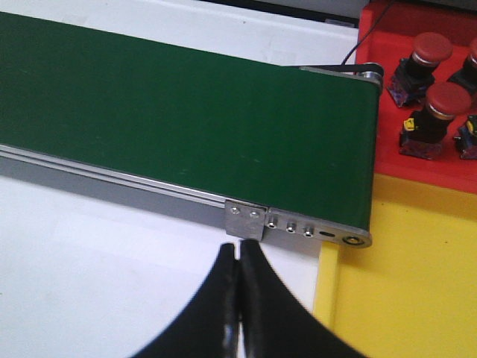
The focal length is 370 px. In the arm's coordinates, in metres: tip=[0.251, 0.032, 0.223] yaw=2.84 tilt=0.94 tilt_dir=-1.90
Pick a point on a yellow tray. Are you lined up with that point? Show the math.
Yellow tray: at (398, 297)
Spot straight below the gripper: (238, 356)
Gap right in the picture ≈ 0.135 m
Gap up in the picture ≈ 0.043 m
Picture right, in the arm's axes = (cos(yaw), sin(yaw)) = (cos(2.84), sin(2.84)) = (-0.955, 0.297)
Picture up, in the arm's axes = (-sin(yaw), cos(yaw)) = (-0.297, -0.955)
Move = gap right * picture right + gap up * picture up = 0.135 * (-0.955, 0.297) + 0.043 * (-0.297, -0.955) = (-0.142, -0.001) m
New position = tip + move = (0.251, 0.032) + (-0.142, -0.001) = (0.109, 0.031) m
Length of the move = sqrt((-0.142)^2 + (-0.001)^2) = 0.142 m
Lined up (within 0.02 m)? 0.142 >= 0.02, so no
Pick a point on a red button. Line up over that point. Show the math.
Red button: at (433, 48)
Spot straight below the gripper: (238, 356)
Gap right in the picture ≈ 0.193 m
Gap up in the picture ≈ 0.259 m
Picture right, in the arm's axes = (cos(yaw), sin(yaw)) = (cos(2.84), sin(2.84)) = (-0.955, 0.297)
Picture up, in the arm's axes = (-sin(yaw), cos(yaw)) = (-0.297, -0.955)
Move = gap right * picture right + gap up * picture up = 0.193 * (-0.955, 0.297) + 0.259 * (-0.297, -0.955) = (-0.261, -0.190) m
New position = tip + move = (0.251, 0.032) + (-0.261, -0.190) = (-0.010, -0.158) m
Length of the move = sqrt((-0.261)^2 + (-0.190)^2) = 0.323 m
Lined up already (within 0.02 m)? 0.323 >= 0.02, so no
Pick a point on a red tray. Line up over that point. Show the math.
Red tray: at (388, 44)
Spot straight below the gripper: (238, 356)
Gap right in the picture ≈ 0.197 m
Gap up in the picture ≈ 0.354 m
Picture right, in the arm's axes = (cos(yaw), sin(yaw)) = (cos(2.84), sin(2.84)) = (-0.955, 0.297)
Picture up, in the arm's axes = (-sin(yaw), cos(yaw)) = (-0.297, -0.955)
Move = gap right * picture right + gap up * picture up = 0.197 * (-0.955, 0.297) + 0.354 * (-0.297, -0.955) = (-0.293, -0.280) m
New position = tip + move = (0.251, 0.032) + (-0.293, -0.280) = (-0.042, -0.248) m
Length of the move = sqrt((-0.293)^2 + (-0.280)^2) = 0.405 m
Lined up already (within 0.02 m)? 0.405 >= 0.02, so no
